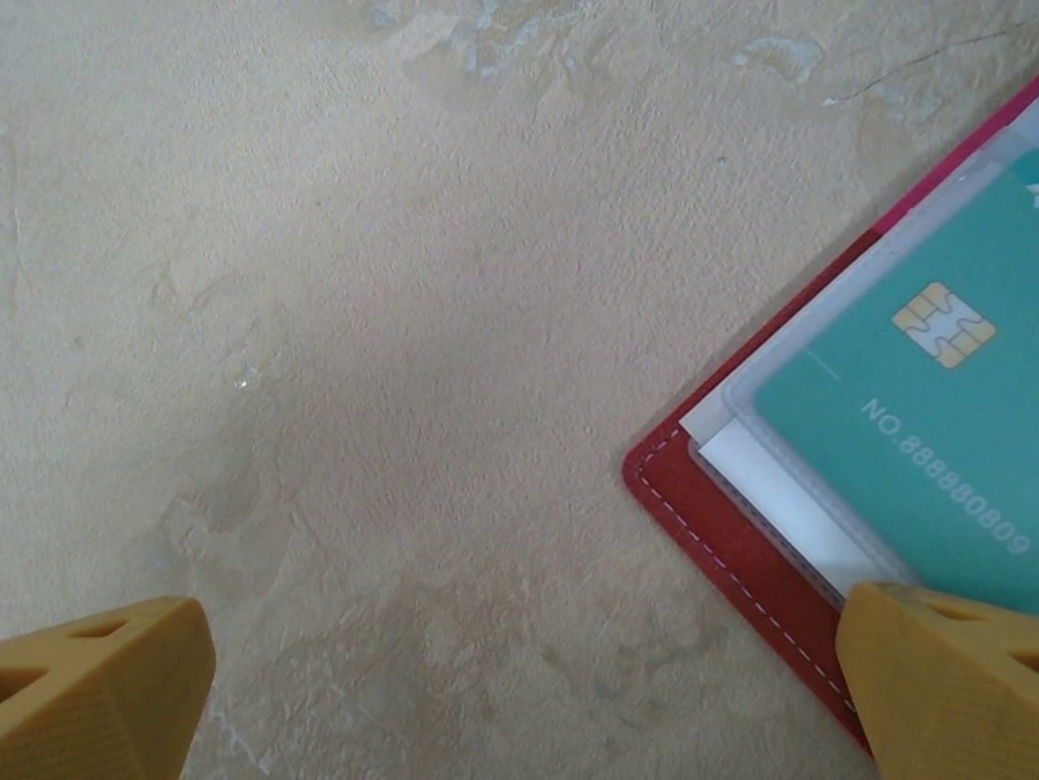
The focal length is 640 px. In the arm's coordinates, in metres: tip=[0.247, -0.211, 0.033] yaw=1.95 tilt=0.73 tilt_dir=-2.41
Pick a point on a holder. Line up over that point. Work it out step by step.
Holder: at (715, 520)
Going straight down, the gripper lands at: (549, 603)
Error right in the image ≈ 0.028 m
Error up in the image ≈ 0.015 m
Image right, in the arm's axes = (cos(yaw), sin(yaw)) = (cos(1.95), sin(1.95)) = (-0.370, 0.929)
Image up, in the arm's axes = (-sin(yaw), cos(yaw)) = (-0.929, -0.370)
Move = error right × image right + error up × image up = 0.028 × (-0.370, 0.929) + 0.015 × (-0.929, -0.370) = (-0.024, 0.020) m
Target = tip + move = (0.247, -0.211) + (-0.024, 0.020) = (0.223, -0.191) m
Length of the move = √((-0.024)² + 0.020²) = 0.031 m
Already lined up (within 0.02 m)? 0.031 ≥ 0.02, so no
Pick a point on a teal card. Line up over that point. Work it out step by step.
Teal card: at (909, 408)
Going straight down, the gripper lands at: (549, 603)
Error right in the image ≈ 0.058 m
Error up in the image ≈ 0.031 m
Image right, in the arm's axes = (cos(yaw), sin(yaw)) = (cos(1.95), sin(1.95)) = (-0.370, 0.929)
Image up, in the arm's axes = (-sin(yaw), cos(yaw)) = (-0.929, -0.370)
Move = error right × image right + error up × image up = 0.058 × (-0.370, 0.929) + 0.031 × (-0.929, -0.370) = (-0.050, 0.042) m
Target = tip + move = (0.247, -0.211) + (-0.050, 0.042) = (0.197, -0.169) m
Length of the move = √((-0.050)² + 0.042²) = 0.065 m
Already lined up (within 0.02 m)? 0.065 ≥ 0.02, so no
